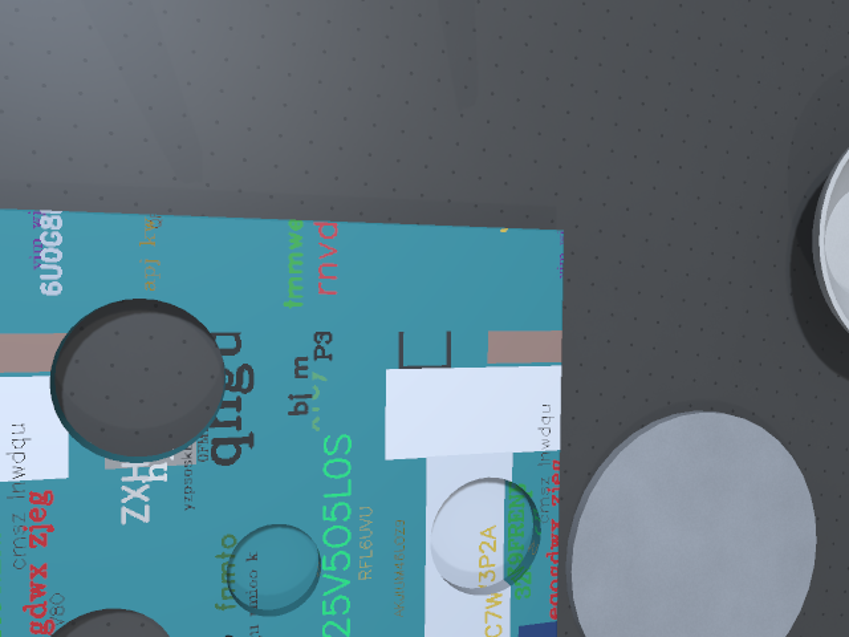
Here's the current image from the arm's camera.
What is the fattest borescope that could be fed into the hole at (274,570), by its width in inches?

1 inch

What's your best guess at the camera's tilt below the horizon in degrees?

73°

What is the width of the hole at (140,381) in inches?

2 inches

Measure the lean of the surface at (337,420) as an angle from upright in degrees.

90°

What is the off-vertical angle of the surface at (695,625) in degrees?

90°

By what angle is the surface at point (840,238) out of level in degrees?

0°

